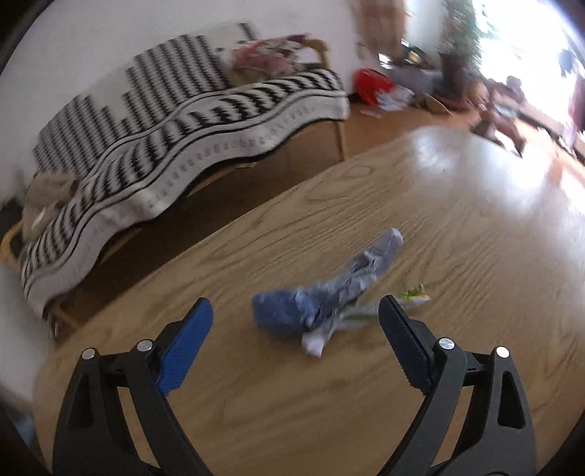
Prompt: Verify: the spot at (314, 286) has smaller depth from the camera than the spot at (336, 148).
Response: yes

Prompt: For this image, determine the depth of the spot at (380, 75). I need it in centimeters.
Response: 160.4 centimeters

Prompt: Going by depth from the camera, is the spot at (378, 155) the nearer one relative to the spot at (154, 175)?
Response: yes

